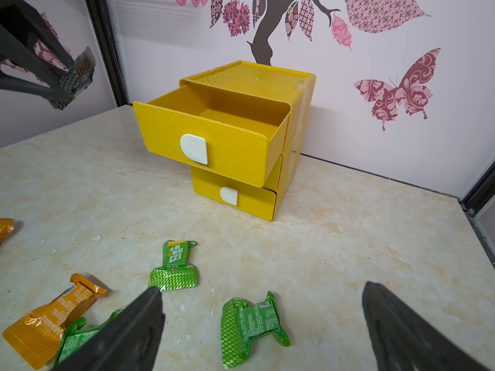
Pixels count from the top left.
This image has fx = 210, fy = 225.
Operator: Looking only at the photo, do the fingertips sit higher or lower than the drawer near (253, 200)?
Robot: lower
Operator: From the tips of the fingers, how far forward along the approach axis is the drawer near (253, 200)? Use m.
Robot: 0.276
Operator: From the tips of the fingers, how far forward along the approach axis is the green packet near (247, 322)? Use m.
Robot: 0.100
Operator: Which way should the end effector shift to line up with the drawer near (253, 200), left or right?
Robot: left
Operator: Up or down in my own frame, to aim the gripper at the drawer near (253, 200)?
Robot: down
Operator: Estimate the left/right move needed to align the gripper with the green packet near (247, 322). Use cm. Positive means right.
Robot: -2.3
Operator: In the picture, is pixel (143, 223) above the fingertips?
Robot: yes
